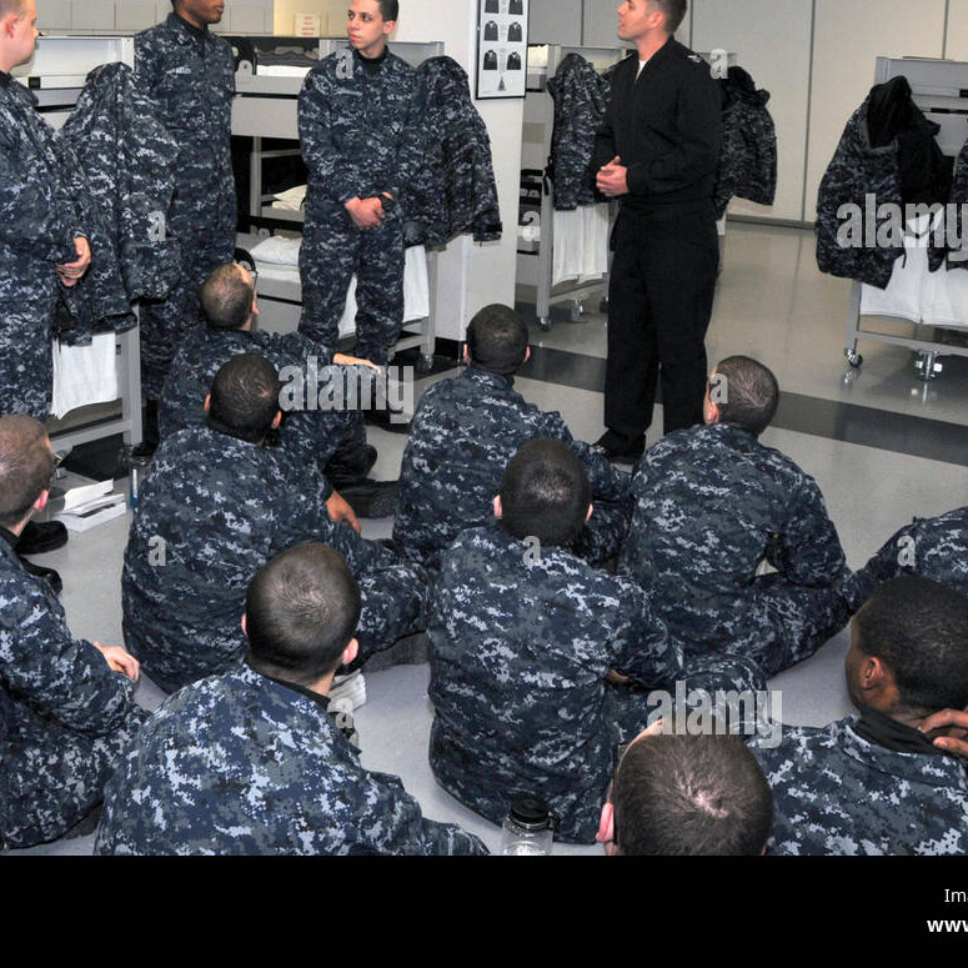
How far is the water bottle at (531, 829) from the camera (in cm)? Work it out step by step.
Edges: (527, 795), (527, 855)
Real size ≈ 11.0 cm
Size in pixels = 855 − 795 = 60 px
Focal length ≈ 1220 px
Distance = focal length × real size / size in pixels = 1220 × 11.0 / 60 = 223.7 cm
